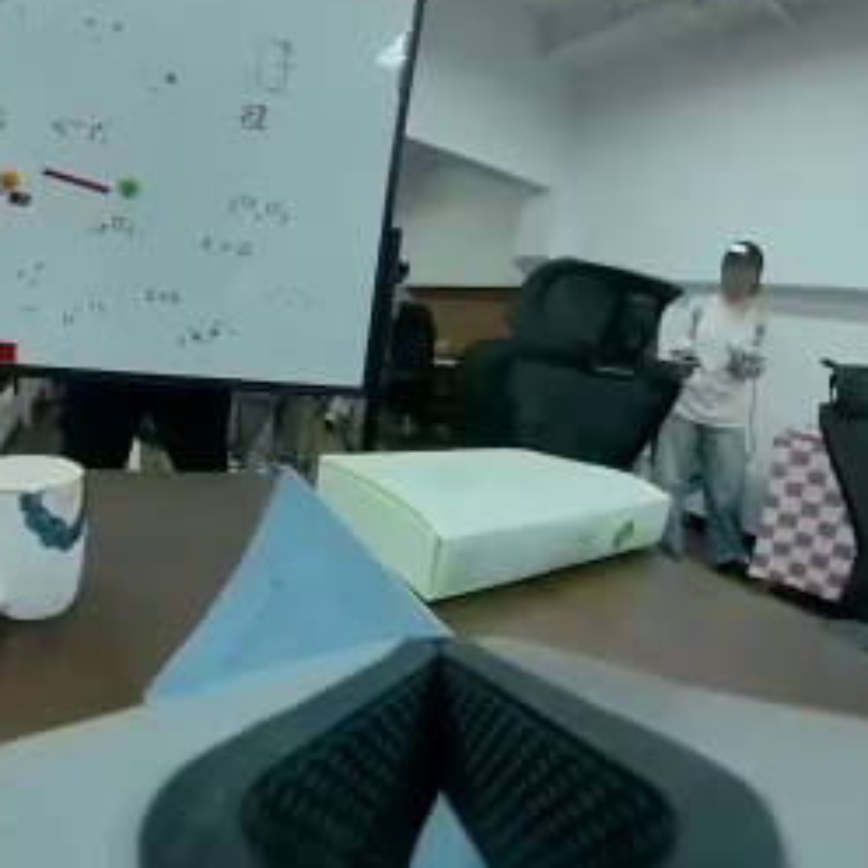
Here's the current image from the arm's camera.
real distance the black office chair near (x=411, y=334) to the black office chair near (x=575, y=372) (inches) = 117.3
